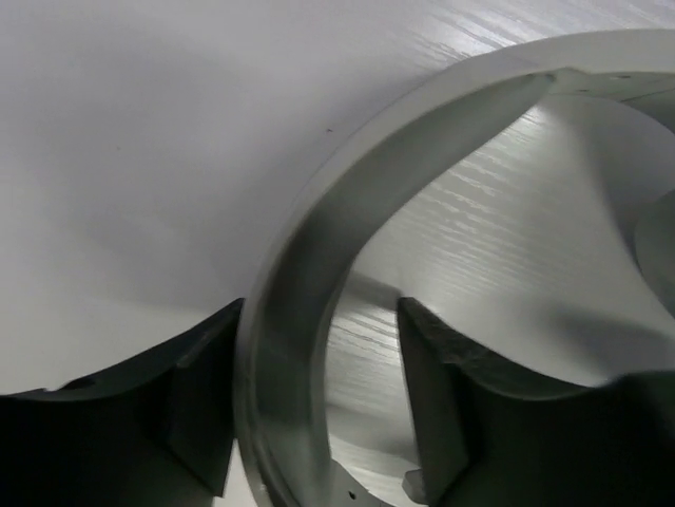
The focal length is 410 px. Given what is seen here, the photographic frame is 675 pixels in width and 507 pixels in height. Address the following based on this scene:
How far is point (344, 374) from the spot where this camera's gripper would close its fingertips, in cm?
2.8

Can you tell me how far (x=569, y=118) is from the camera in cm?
12.2

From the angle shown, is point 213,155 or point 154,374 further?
point 213,155

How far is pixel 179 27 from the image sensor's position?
0.383 feet

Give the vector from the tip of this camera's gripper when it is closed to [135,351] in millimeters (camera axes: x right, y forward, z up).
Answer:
(-71, 5, -18)

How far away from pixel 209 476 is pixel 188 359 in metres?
0.034

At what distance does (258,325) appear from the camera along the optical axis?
0.425 feet

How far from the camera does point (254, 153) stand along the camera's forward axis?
12.9cm

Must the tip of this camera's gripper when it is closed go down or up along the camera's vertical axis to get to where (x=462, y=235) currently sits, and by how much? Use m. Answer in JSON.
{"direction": "up", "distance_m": 0.024}

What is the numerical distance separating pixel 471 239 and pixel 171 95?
0.341 feet

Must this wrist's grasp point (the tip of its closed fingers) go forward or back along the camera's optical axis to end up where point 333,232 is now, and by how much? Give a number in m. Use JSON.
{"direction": "back", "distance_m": 0.019}

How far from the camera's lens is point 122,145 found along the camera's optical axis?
12.8 cm

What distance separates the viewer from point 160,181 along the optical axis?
0.433ft

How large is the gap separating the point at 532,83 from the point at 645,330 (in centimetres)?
10.2

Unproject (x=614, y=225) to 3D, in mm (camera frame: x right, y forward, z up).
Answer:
(90, 135, 11)

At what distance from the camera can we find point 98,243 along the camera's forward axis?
0.456ft

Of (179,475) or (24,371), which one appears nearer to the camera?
(179,475)

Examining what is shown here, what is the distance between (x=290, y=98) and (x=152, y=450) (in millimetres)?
99

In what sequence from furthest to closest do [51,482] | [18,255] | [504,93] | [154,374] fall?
[18,255] → [504,93] → [154,374] → [51,482]

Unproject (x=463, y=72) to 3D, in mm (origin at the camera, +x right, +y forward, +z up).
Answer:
(36, 119, 54)

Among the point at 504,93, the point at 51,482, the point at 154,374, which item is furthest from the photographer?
the point at 504,93

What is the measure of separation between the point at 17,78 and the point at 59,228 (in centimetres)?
4.6

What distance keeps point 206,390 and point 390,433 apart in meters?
0.095

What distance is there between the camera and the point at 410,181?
127 mm

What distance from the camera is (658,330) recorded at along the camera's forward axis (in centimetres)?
15.1

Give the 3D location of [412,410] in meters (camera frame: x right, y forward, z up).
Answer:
(0.021, 0.121, -0.044)
